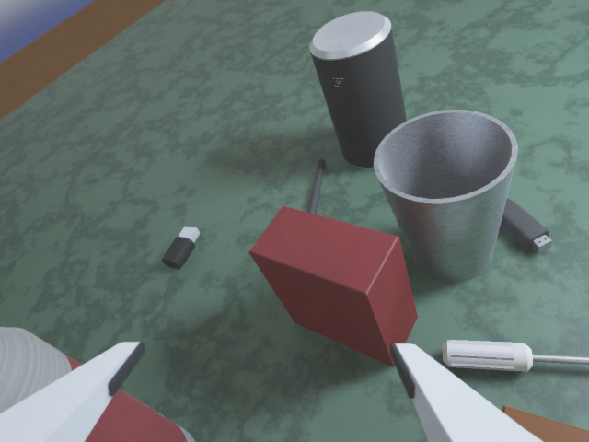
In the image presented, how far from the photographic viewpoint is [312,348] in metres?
0.31

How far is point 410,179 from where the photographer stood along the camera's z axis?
31.0 cm

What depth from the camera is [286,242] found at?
0.855 feet

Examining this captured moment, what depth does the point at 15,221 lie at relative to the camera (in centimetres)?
55.8

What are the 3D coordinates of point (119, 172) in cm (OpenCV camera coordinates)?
(-22.2, -6.1, 55.5)

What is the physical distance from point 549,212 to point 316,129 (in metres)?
0.25

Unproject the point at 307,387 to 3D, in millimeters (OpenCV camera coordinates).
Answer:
(9, 112, 295)

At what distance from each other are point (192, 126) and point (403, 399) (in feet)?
1.41

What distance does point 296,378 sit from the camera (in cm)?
30.2

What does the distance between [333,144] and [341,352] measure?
0.23 m

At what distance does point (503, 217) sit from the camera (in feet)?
1.04

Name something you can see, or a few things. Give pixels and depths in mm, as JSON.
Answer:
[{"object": "bottle", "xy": [48, 365], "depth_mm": 191}, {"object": "screwdriver", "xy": [499, 355], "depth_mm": 254}, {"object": "cup", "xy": [448, 170], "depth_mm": 310}, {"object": "box", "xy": [339, 280], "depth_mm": 231}, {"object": "plug", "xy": [525, 227], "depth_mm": 306}, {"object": "can", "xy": [359, 82], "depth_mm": 342}]

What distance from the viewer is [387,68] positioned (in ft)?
1.13

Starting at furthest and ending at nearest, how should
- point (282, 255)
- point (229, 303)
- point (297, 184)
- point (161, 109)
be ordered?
point (161, 109)
point (297, 184)
point (229, 303)
point (282, 255)

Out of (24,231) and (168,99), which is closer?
(24,231)

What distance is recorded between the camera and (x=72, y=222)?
51.5 centimetres

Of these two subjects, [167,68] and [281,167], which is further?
[167,68]

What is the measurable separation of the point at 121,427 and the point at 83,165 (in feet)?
1.52
